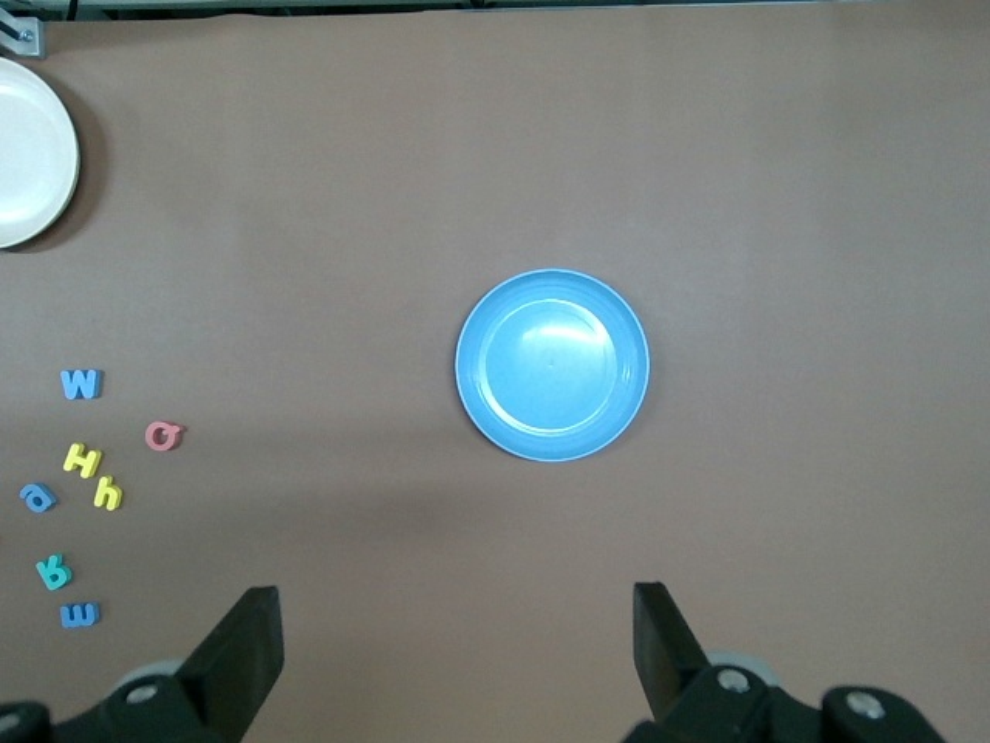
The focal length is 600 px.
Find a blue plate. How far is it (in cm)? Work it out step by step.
Position in the image: (551, 364)
Edges: (455, 365), (648, 365)
Size in the image = 648 - 455 = 193 px
True size: about 19.8 cm
Depth = focal length * true size / size in the image = 600 * 19.8 / 193 = 61.6 cm
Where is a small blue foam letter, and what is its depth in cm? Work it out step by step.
Position in the image: (81, 383)
Edges: (62, 384), (101, 384)
Size in the image = 101 - 62 = 39 px
True size: about 4.2 cm
Depth = focal length * true size / size in the image = 600 * 4.2 / 39 = 64.6 cm
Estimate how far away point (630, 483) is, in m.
0.637
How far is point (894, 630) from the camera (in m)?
0.636
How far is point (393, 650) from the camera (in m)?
0.652
